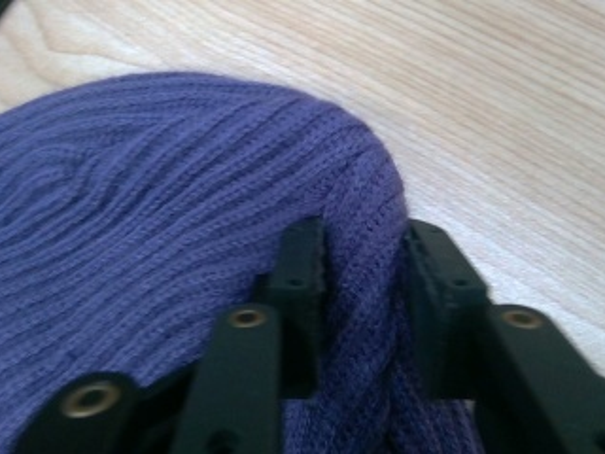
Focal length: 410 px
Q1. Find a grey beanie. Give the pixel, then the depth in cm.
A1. I don't see the grey beanie anywhere in the frame.

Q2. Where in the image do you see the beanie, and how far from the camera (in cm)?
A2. (161, 235), 10.1 centimeters

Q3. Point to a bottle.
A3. I don't see a bottle.

